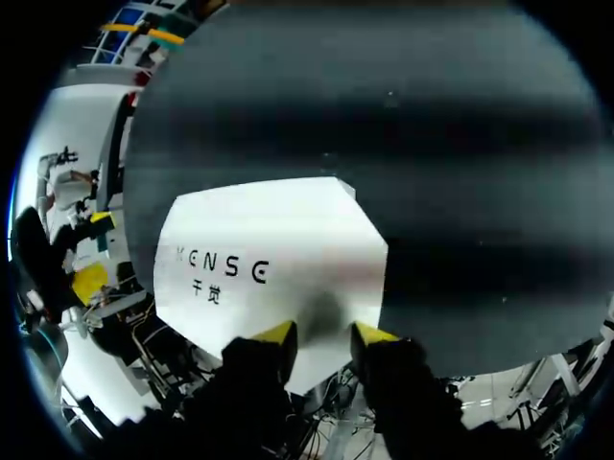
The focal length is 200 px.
By what amount is the point at x=202, y=377 deeper than the point at x=360, y=336 in mm?

Approximately 1807 mm.

If I drew a straight line from the point at x=360, y=336 to the point at x=405, y=186, how long would it be in mm?

Approximately 114 mm.

Let me know the depth of the point at x=405, y=186. (Unit: mm)

Approximately 142 mm.

Along the viewing direction, how far away is the point at x=446, y=325 in mm?

Approximately 148 mm.

Please report the distance between the lens and the point at x=345, y=147. (Unit: mm)

Approximately 153 mm.

Is the separation between the point at x=308, y=321 and the camera under 300 mm? (yes/no)

Yes.

